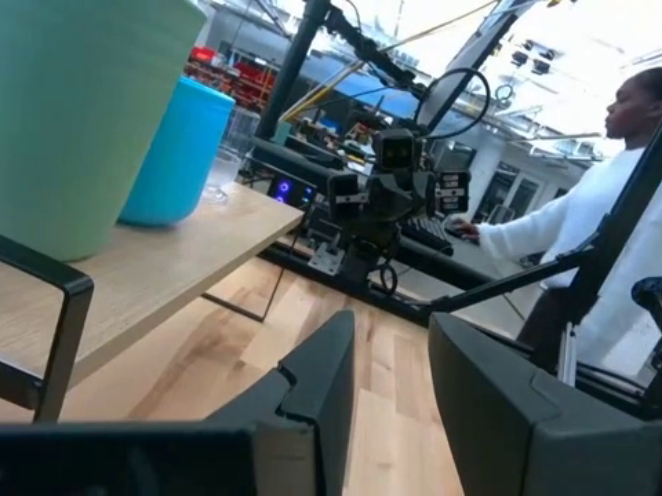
**How much must you move, and which ways, to put your fingers on the green tumbler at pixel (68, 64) in inches?**
left: 5; up: 3; forward: 3

